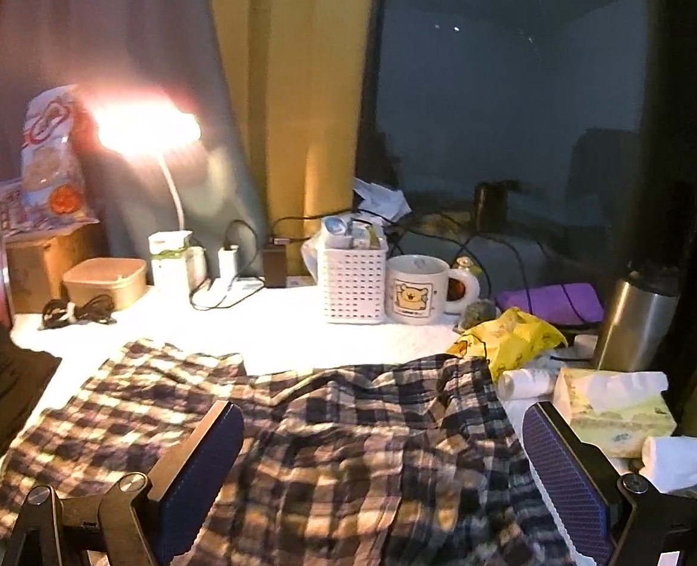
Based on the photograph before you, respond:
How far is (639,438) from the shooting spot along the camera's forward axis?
0.245m

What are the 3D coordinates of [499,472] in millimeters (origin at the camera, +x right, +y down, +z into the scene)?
(108, 138, 228)

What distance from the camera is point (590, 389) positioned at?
285 mm

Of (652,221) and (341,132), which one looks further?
(652,221)

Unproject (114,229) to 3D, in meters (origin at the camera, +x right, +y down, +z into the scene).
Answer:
(-0.464, -0.110, 0.622)

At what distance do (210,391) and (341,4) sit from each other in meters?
0.512

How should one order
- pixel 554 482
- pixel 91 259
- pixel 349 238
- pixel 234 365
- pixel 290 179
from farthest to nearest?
pixel 91 259, pixel 290 179, pixel 349 238, pixel 234 365, pixel 554 482

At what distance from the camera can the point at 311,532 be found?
0.208 metres

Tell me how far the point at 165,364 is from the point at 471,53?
2.371 ft

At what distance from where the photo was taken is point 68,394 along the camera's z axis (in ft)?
1.095

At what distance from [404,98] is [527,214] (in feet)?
1.062

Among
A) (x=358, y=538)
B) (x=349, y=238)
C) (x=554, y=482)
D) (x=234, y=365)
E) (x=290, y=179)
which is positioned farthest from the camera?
(x=290, y=179)

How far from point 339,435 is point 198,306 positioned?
39.1 cm

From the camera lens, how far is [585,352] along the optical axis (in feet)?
1.408

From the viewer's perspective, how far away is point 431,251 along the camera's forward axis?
2.031ft

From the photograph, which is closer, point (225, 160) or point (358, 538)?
point (358, 538)

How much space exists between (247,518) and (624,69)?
113.7cm

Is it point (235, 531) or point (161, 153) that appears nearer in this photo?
point (235, 531)

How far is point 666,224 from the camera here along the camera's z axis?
2.215 feet

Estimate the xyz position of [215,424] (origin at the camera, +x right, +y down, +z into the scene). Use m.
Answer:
(-0.037, 0.038, 0.092)

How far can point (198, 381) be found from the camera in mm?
380

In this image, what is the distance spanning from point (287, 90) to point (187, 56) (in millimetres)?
165

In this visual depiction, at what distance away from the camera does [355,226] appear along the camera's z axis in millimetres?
548
